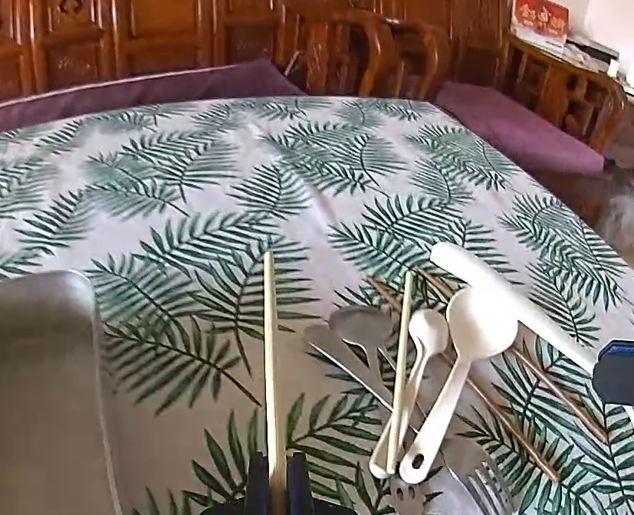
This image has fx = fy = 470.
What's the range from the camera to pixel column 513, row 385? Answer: Roughly 30.6 cm.
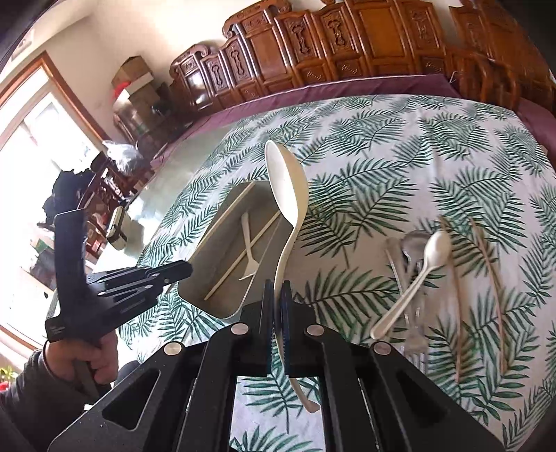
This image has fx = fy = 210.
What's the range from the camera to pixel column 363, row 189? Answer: Roughly 30.0 cm.
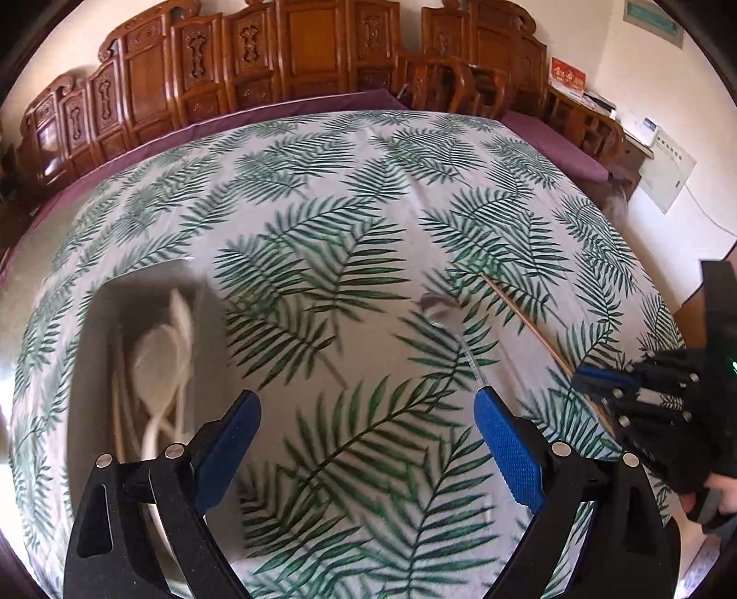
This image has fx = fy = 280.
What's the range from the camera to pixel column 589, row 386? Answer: Roughly 16.4 cm.
